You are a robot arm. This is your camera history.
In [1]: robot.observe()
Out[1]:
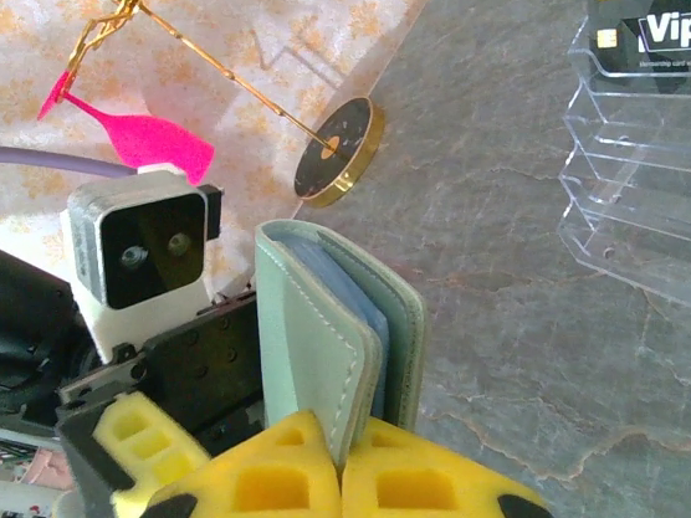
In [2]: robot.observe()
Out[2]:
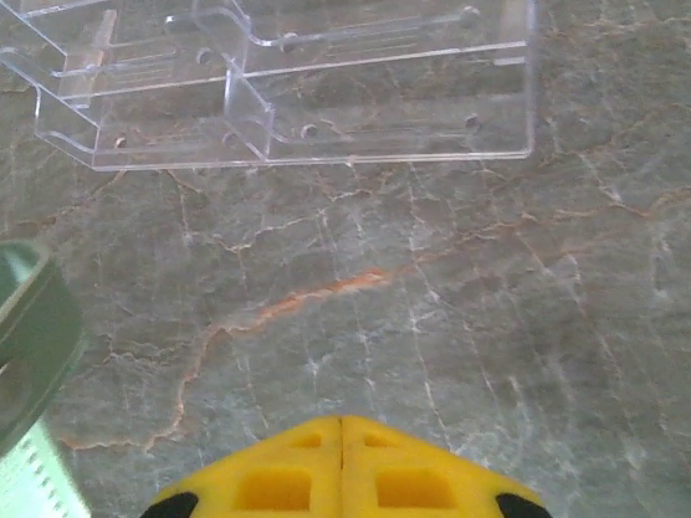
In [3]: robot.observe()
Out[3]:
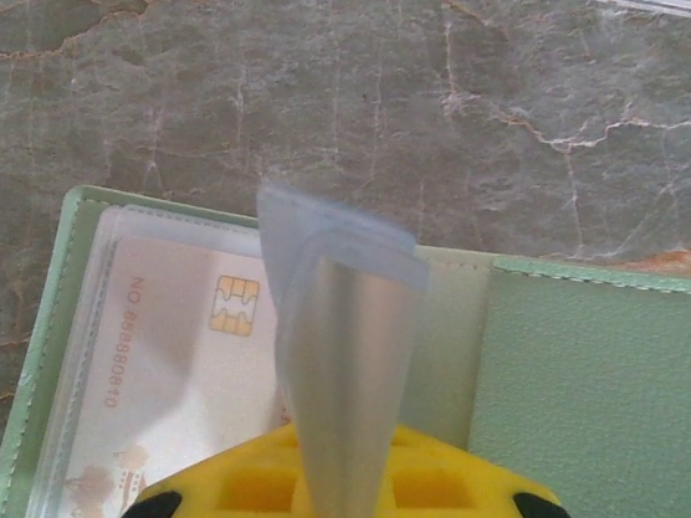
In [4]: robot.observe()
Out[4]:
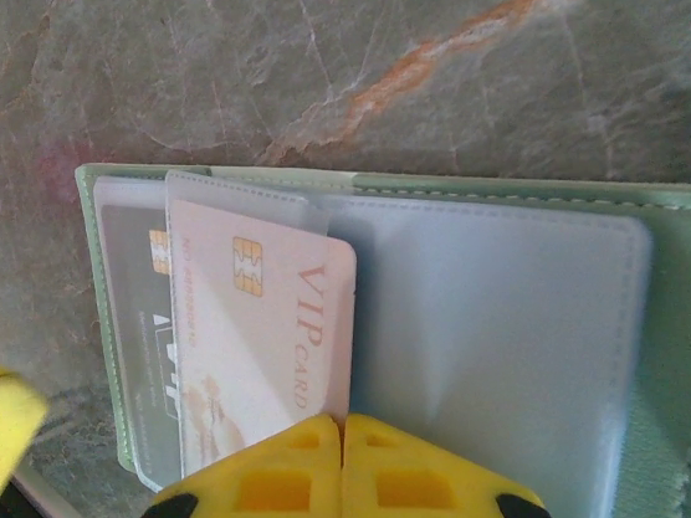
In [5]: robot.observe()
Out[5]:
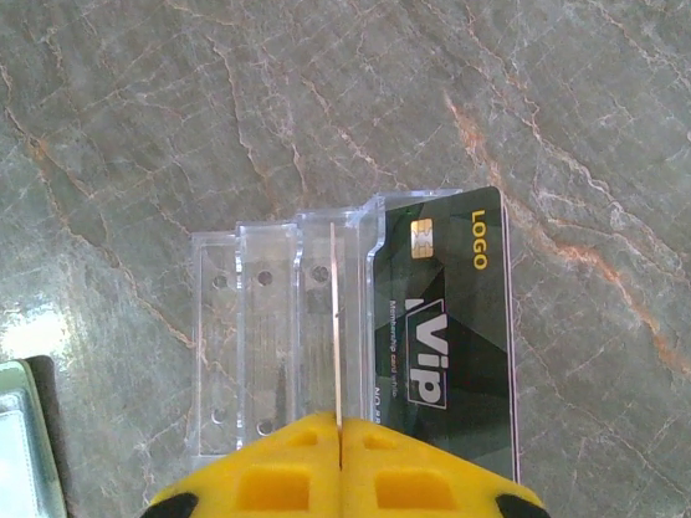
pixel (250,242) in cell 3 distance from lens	0.110 meters.
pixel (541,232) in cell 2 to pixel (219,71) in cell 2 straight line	0.149 meters.
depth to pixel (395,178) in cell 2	0.173 meters.
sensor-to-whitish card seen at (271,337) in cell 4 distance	0.098 meters.
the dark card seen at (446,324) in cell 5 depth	0.129 meters.
